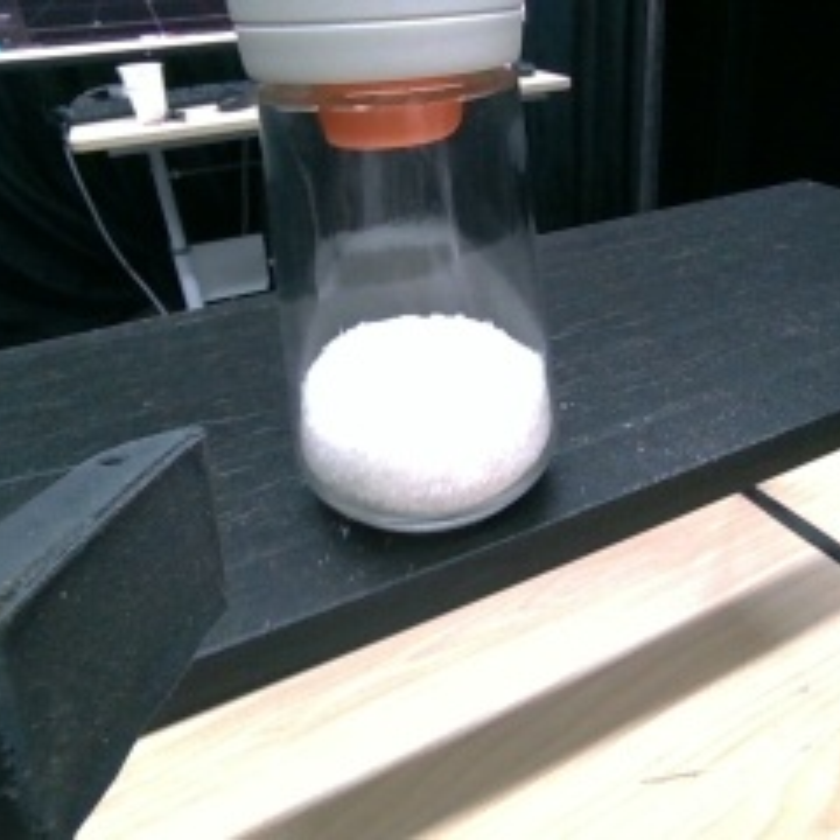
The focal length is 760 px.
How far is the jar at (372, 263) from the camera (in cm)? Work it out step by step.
Physical size: about 5.4 cm
Opposite edges: (277, 271), (532, 251)
Apparent size = sqrt((532 - 277)^2 + (271 - 251)^2) = 256 px
Distance from the camera = focal length * physical size / apparent size = 760 * 5.4 / 256 = 16.0 cm
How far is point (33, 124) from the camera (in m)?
1.804
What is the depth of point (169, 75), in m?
1.735
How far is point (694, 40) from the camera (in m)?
1.342
